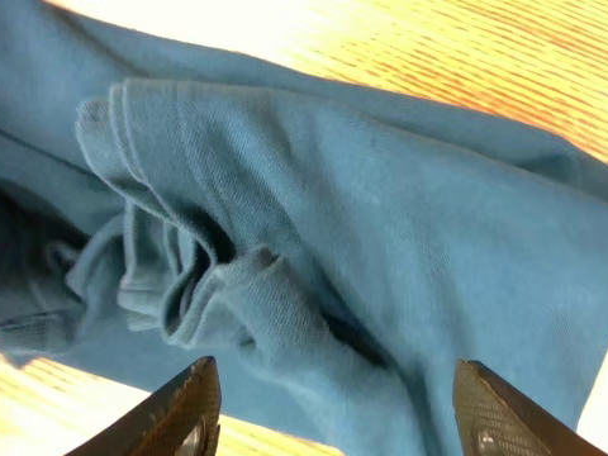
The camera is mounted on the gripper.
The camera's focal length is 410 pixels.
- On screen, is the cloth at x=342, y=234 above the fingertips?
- Yes.
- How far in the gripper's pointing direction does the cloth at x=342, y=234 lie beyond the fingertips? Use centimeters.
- 7.7 cm.
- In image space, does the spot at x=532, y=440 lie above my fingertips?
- No.
